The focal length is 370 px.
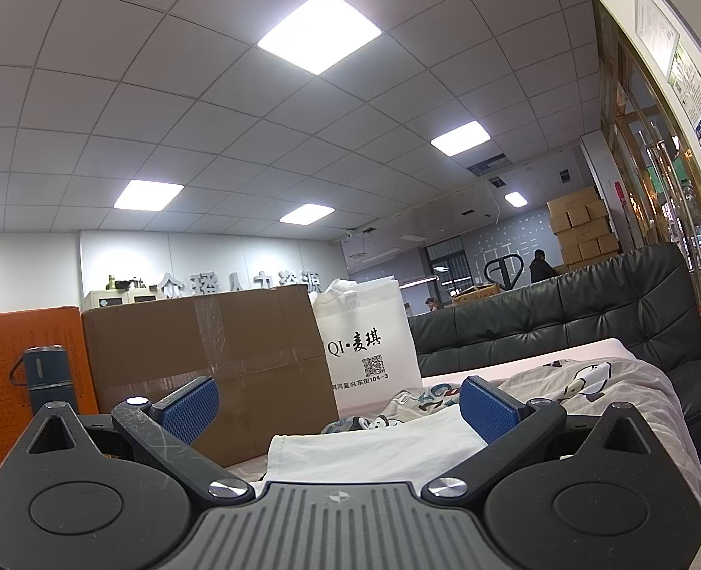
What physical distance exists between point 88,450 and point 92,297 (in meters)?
3.74

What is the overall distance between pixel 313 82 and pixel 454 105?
139.3 centimetres

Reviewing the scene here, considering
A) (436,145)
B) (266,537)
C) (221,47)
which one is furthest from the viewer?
(436,145)

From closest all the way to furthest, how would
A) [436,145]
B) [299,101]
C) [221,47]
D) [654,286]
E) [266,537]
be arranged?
1. [266,537]
2. [654,286]
3. [221,47]
4. [299,101]
5. [436,145]

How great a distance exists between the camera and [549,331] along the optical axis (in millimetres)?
1474

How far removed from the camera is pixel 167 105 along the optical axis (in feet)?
7.08

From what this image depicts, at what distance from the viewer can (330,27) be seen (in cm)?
186.5

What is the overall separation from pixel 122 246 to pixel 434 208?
4.25 m

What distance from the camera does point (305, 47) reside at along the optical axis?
78.54 inches

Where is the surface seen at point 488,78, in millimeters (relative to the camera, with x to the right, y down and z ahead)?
(1187, -1761, 2678)

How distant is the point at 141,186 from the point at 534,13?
11.928ft

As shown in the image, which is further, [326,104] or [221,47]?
[326,104]

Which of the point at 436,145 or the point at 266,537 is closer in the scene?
the point at 266,537

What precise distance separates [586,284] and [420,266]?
13.527 feet

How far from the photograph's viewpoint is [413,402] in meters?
0.58

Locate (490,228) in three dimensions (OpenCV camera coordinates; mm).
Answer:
(2162, -872, 5443)

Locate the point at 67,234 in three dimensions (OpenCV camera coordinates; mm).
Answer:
(-3084, -569, 3209)

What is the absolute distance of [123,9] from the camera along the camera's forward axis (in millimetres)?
1251

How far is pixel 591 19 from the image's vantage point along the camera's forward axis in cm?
190.5

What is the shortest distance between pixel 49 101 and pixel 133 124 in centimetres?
70.6

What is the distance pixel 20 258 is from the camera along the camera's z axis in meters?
2.72

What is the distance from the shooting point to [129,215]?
11.321ft
